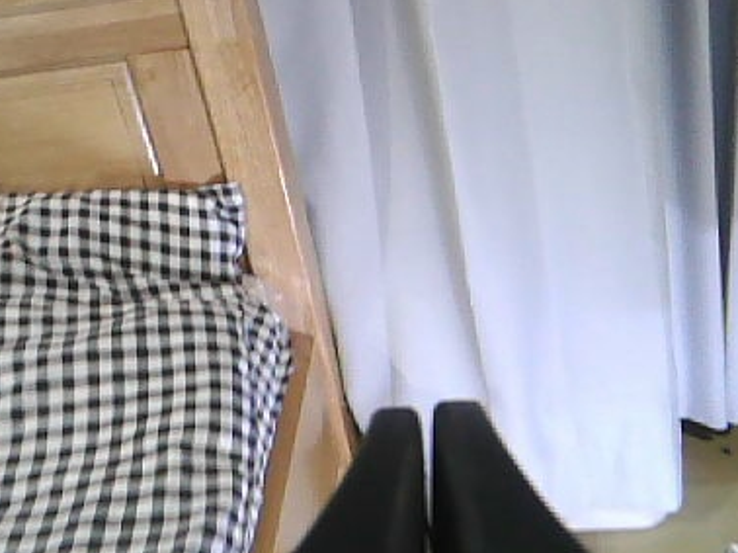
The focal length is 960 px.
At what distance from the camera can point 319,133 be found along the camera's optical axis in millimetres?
1088

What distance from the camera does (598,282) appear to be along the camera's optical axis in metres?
1.12

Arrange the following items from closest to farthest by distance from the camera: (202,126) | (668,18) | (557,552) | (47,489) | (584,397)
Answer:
(557,552) < (47,489) < (202,126) < (668,18) < (584,397)

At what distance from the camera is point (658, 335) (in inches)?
44.99

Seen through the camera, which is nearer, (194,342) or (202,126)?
(194,342)

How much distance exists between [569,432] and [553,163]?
0.34m

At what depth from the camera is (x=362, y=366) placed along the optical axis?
116.1cm

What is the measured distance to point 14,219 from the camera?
988mm

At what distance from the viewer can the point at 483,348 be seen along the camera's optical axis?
3.663 feet

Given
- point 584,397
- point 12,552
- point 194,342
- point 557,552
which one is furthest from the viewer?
point 584,397

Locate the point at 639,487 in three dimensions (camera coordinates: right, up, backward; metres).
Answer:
(0.344, -0.268, -1.234)

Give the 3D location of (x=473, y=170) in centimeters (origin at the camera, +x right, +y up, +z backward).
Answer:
(11.3, 11.4, -103.8)

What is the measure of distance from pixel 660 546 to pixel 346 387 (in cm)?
47.9

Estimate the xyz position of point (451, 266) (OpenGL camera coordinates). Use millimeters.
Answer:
(95, 11, -1102)

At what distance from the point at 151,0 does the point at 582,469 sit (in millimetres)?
753

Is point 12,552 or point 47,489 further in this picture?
point 47,489

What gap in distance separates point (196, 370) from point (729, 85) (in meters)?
0.72

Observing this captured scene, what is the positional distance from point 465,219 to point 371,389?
249 millimetres

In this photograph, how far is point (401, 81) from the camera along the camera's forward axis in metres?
1.04

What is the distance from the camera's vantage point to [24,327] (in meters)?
0.89

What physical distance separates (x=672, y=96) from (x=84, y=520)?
80.2 centimetres

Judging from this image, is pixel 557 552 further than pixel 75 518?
No

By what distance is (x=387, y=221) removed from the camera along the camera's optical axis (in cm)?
112.1
